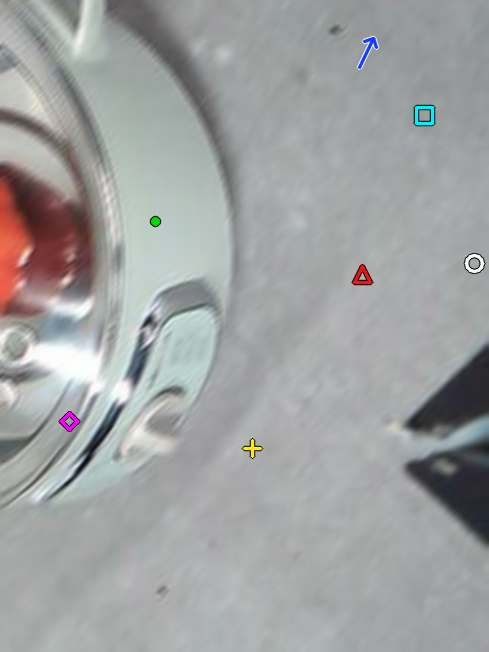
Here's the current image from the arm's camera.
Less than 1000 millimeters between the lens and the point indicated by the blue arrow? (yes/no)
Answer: Yes
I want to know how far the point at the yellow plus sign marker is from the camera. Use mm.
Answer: 512
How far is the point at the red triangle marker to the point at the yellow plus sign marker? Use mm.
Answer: 106
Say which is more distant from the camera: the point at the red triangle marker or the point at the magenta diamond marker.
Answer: point at the red triangle marker
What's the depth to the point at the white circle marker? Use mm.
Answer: 466
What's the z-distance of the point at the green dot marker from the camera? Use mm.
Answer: 402
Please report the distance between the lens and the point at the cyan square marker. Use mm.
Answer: 469
